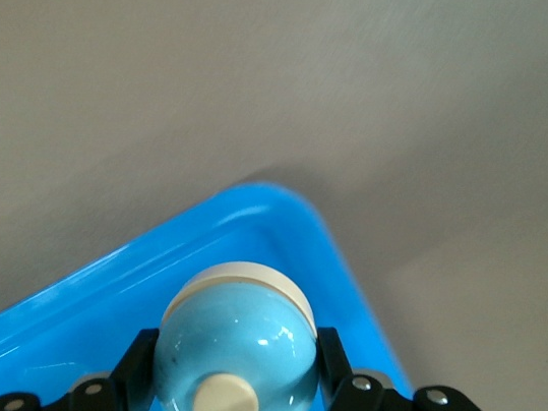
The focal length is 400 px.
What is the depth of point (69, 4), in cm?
20.4
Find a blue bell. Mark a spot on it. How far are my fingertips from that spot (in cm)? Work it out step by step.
Where the fingertips would meet: pixel (237, 344), depth ≈ 16.4 cm
Blue bell: pixel (236, 347), depth ≈ 12.0 cm
Ahead = object depth - fingertip depth = 12.0 - 16.4 = -4.4 cm
Right of the fingertips ≈ 0.2 cm
Down from the fingertips ≈ -1.5 cm
Total distance = sqrt(ahead^2 + right^2 + down^2) = sqrt((-4.4)^2 + 0.2^2 + (-1.5)^2) = 4.7 cm
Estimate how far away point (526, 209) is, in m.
0.22
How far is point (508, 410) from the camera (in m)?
0.24
